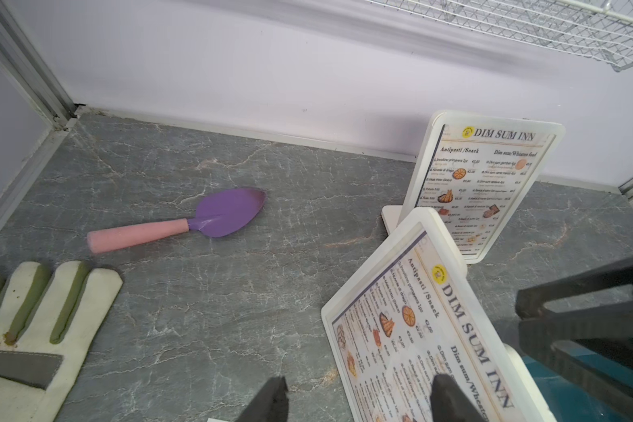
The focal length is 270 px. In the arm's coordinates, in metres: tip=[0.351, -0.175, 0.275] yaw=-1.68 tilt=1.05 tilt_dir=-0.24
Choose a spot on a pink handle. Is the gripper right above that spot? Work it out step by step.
Pink handle: pixel (110, 239)
Spot straight below the gripper: (303, 415)
Error right in the image: about -0.250 m
Error up in the image: about 0.168 m
Image right, in the arm's axes = (cos(yaw), sin(yaw)) = (cos(-1.68), sin(-1.68)) = (-0.109, -0.994)
Image up, in the arm's axes = (-sin(yaw), cos(yaw)) = (0.994, -0.109)
Move = error right * image right + error up * image up = -0.250 * (-0.109, -0.994) + 0.168 * (0.994, -0.109) = (0.194, 0.230) m
Goal = tip + move = (0.351, -0.175) + (0.194, 0.230) = (0.545, 0.055) m
Distance to move = sqrt(0.194^2 + 0.230^2) = 0.301 m
Lined up (within 0.02 m)? 0.301 >= 0.02, so no
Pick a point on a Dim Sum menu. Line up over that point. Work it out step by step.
Dim Sum menu: pixel (408, 335)
Spot straight below the gripper: (303, 415)
Error right in the image: about 0.074 m
Error up in the image: about 0.051 m
Image right, in the arm's axes = (cos(yaw), sin(yaw)) = (cos(-1.68), sin(-1.68)) = (-0.109, -0.994)
Image up, in the arm's axes = (-sin(yaw), cos(yaw)) = (0.994, -0.109)
Move = error right * image right + error up * image up = 0.074 * (-0.109, -0.994) + 0.051 * (0.994, -0.109) = (0.043, -0.079) m
Goal = tip + move = (0.351, -0.175) + (0.043, -0.079) = (0.394, -0.254) m
Distance to move = sqrt(0.043^2 + (-0.079)^2) = 0.090 m
Already lined up (within 0.02 m)? 0.090 >= 0.02, so no
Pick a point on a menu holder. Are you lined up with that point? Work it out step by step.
Menu holder: pixel (483, 156)
Spot straight below the gripper: (303, 415)
Error right in the image: about 0.172 m
Error up in the image: about 0.237 m
Image right, in the arm's axes = (cos(yaw), sin(yaw)) = (cos(-1.68), sin(-1.68)) = (-0.109, -0.994)
Image up, in the arm's axes = (-sin(yaw), cos(yaw)) = (0.994, -0.109)
Move = error right * image right + error up * image up = 0.172 * (-0.109, -0.994) + 0.237 * (0.994, -0.109) = (0.217, -0.197) m
Goal = tip + move = (0.351, -0.175) + (0.217, -0.197) = (0.568, -0.372) m
Distance to move = sqrt(0.217^2 + (-0.197)^2) = 0.293 m
Lined up (within 0.02 m)? 0.293 >= 0.02, so no
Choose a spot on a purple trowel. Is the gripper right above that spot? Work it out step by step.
Purple trowel: pixel (228, 208)
Spot straight below the gripper: (303, 415)
Error right in the image: about -0.137 m
Error up in the image: about 0.246 m
Image right, in the arm's axes = (cos(yaw), sin(yaw)) = (cos(-1.68), sin(-1.68)) = (-0.109, -0.994)
Image up, in the arm's axes = (-sin(yaw), cos(yaw)) = (0.994, -0.109)
Move = error right * image right + error up * image up = -0.137 * (-0.109, -0.994) + 0.246 * (0.994, -0.109) = (0.259, 0.109) m
Goal = tip + move = (0.351, -0.175) + (0.259, 0.109) = (0.610, -0.066) m
Distance to move = sqrt(0.259^2 + 0.109^2) = 0.281 m
Lined up (within 0.02 m)? 0.281 >= 0.02, so no
